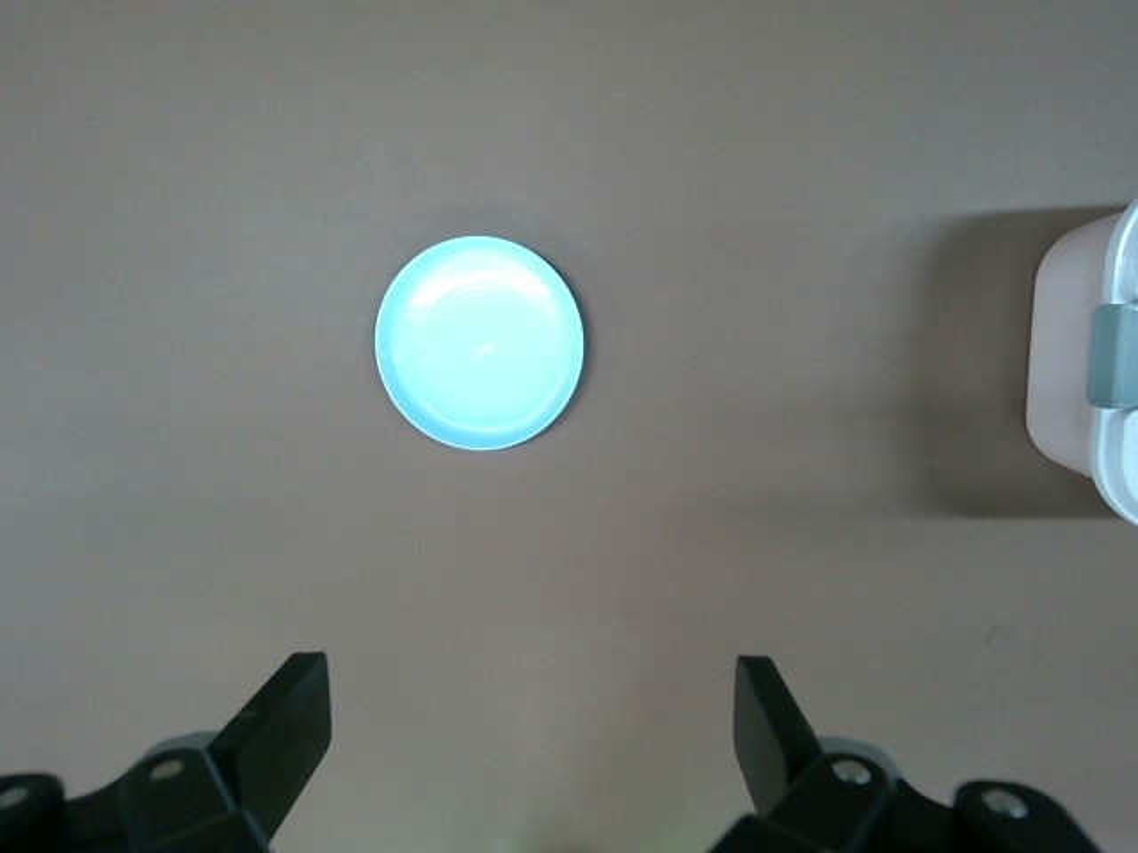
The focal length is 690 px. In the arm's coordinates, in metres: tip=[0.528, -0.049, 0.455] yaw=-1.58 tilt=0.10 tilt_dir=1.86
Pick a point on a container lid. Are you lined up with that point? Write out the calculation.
Container lid: at (1112, 382)
Where the gripper would land: (614, 442)
Gap right in the image ≈ 0.316 m
Gap up in the image ≈ 0.056 m
Image right, in the arm's axes = (cos(yaw), sin(yaw)) = (cos(-1.58), sin(-1.58)) = (-0.009, -1.000)
Image up, in the arm's axes = (-sin(yaw), cos(yaw)) = (1.000, -0.009)
Move = gap right × image right + gap up × image up = 0.316 × (-0.009, -1.000) + 0.056 × (1.000, -0.009) = (0.053, -0.317) m
Target = tip + move = (0.528, -0.049) + (0.053, -0.317) = (0.581, -0.366) m
Distance to move = √(0.053² + (-0.317)²) = 0.321 m
Lined up (within 0.02 m)? 0.321 ≥ 0.02, so no
